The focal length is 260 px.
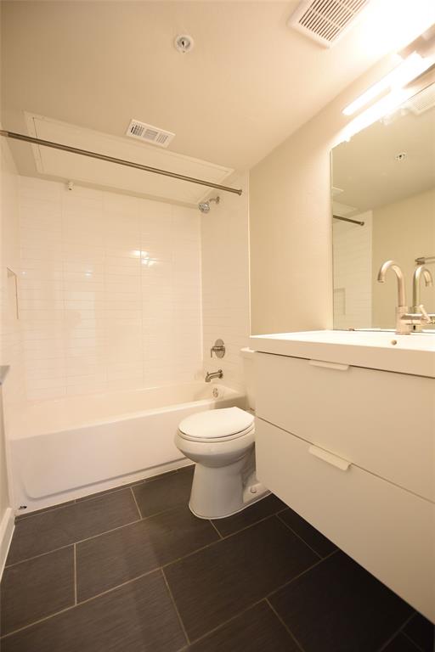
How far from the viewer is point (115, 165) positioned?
1.88 m

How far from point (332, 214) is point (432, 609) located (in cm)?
149

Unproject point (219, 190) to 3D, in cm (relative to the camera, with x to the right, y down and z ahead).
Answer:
(2, -121, 232)

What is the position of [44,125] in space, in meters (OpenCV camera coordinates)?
(-0.98, -1.14, 1.47)

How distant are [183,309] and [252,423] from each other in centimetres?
158

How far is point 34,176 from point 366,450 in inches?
108

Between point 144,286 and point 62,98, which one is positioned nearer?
point 62,98

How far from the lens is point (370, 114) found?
3.98 feet

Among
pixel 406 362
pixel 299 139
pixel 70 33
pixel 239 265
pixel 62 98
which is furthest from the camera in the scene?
pixel 239 265

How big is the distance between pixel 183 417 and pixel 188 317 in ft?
3.93

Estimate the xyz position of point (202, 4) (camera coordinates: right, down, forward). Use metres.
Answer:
(-0.05, -1.16, 0.94)

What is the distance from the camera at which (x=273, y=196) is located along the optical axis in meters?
1.77

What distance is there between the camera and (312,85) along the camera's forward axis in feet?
4.15

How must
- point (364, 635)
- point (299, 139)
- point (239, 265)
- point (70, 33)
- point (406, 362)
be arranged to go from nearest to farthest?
1. point (406, 362)
2. point (364, 635)
3. point (70, 33)
4. point (299, 139)
5. point (239, 265)

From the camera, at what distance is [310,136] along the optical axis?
1.50 m

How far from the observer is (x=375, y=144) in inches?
48.6

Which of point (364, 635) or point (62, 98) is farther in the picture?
point (62, 98)

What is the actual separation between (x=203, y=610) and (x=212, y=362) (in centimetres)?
179

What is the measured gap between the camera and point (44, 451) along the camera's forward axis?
1422 mm

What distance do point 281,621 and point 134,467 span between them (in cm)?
107

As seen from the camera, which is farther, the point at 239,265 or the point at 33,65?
the point at 239,265

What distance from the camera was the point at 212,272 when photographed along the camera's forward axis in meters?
2.54

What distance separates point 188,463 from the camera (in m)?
1.82
